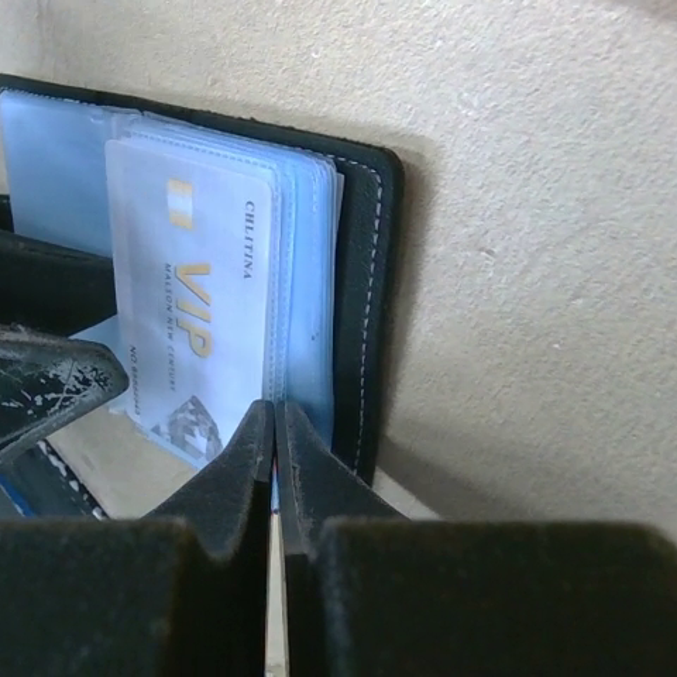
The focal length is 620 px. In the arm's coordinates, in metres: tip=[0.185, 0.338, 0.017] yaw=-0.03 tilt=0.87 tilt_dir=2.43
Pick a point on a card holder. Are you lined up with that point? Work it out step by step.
Card holder: at (368, 165)
Where the gripper would land if lowered straight down: (301, 398)
Gap right in the image ≈ 0.022 m
Gap up in the image ≈ 0.059 m
Image right, in the arm's axes = (cos(yaw), sin(yaw)) = (cos(-0.03), sin(-0.03)) = (1.000, -0.030)
Image up, in the arm's axes = (-sin(yaw), cos(yaw)) = (0.030, 1.000)
Move = gap right × image right + gap up × image up = 0.022 × (1.000, -0.030) + 0.059 × (0.030, 1.000) = (0.024, 0.058) m
New position = tip + move = (0.185, 0.338) + (0.024, 0.058) = (0.209, 0.396) m
Distance to move = √(0.024² + 0.058²) = 0.063 m
Lined up (within 0.02 m)? 0.063 ≥ 0.02, so no
